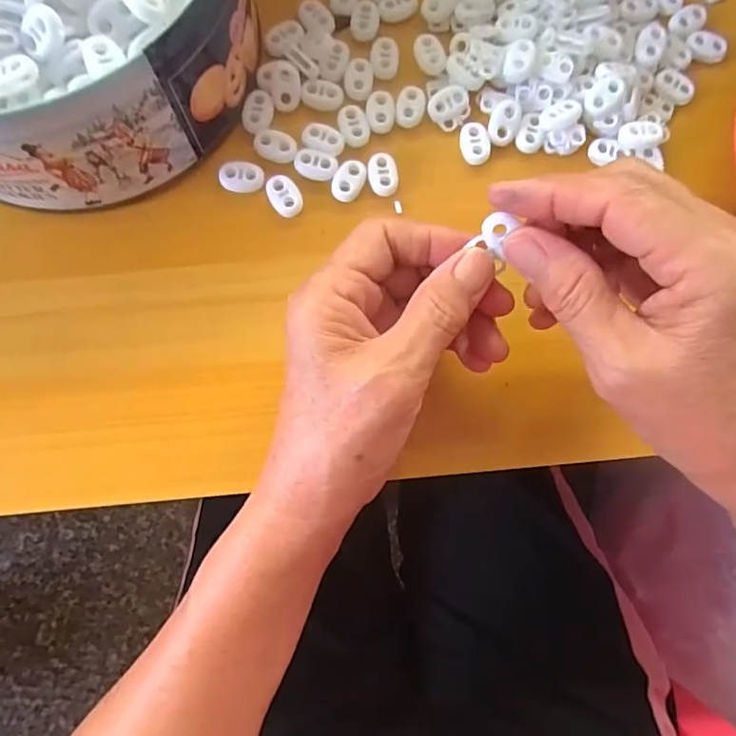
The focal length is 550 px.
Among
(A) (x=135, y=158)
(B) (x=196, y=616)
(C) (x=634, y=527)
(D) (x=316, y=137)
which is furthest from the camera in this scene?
(C) (x=634, y=527)

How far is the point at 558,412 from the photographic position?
0.891ft

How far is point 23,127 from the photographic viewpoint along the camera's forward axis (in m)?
0.216

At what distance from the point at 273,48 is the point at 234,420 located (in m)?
0.197

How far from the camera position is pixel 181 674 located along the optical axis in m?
0.215

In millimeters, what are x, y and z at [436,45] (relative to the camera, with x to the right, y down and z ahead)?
(37, -172, 292)

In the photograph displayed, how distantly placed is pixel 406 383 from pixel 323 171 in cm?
14.1

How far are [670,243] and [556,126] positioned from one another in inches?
5.49

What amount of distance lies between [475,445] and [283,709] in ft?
0.810

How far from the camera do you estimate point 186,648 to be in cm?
21.7

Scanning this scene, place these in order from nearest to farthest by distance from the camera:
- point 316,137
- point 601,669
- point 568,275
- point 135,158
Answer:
point 568,275, point 135,158, point 316,137, point 601,669

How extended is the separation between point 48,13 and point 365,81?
0.483ft

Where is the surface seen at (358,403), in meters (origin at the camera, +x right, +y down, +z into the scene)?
(-0.003, 0.013, 0.199)

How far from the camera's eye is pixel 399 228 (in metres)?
0.218

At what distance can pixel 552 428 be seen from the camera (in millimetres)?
271

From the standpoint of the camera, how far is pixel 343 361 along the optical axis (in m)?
0.203

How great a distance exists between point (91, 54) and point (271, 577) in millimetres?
217

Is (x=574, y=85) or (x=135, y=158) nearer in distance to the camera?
(x=135, y=158)

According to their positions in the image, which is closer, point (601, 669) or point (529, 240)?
point (529, 240)

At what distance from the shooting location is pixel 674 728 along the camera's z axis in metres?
0.385

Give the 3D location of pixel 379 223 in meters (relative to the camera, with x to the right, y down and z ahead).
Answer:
(0.005, -0.057, 0.218)

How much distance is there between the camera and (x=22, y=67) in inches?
8.34

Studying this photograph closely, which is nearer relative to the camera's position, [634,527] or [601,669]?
[601,669]
